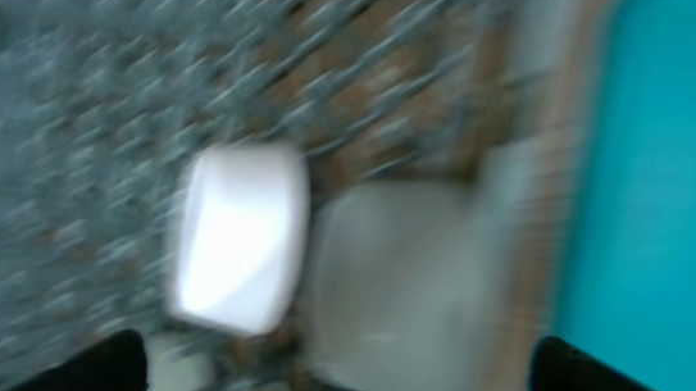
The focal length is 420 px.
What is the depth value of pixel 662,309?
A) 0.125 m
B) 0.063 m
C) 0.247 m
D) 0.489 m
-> C
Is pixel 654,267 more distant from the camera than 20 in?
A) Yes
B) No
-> B
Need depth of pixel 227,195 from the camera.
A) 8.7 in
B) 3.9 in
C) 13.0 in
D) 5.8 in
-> A
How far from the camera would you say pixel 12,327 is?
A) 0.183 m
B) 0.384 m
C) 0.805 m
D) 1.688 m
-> B
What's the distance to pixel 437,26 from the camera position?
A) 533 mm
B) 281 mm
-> B
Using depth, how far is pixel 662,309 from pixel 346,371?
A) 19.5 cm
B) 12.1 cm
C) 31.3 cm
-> A
